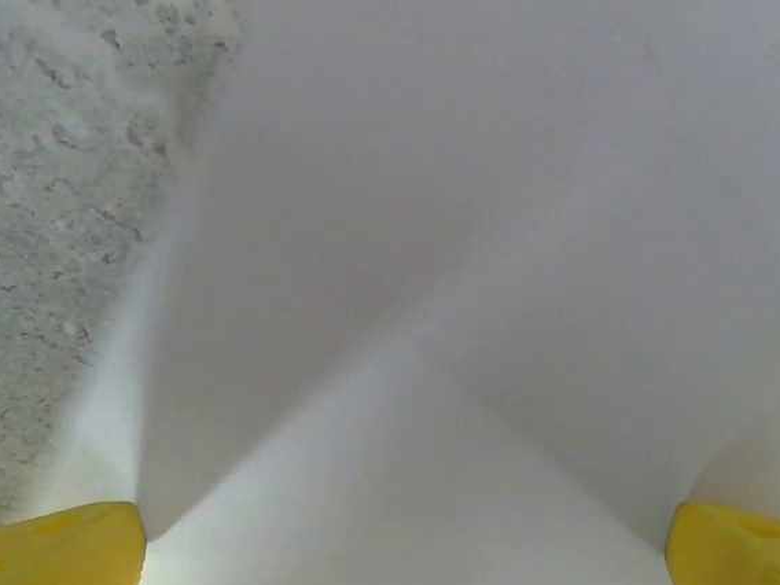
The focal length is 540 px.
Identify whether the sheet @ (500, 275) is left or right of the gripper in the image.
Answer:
right
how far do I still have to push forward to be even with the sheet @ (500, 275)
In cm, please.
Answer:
2.5cm
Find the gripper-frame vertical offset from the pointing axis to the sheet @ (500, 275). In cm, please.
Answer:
up 3.8cm
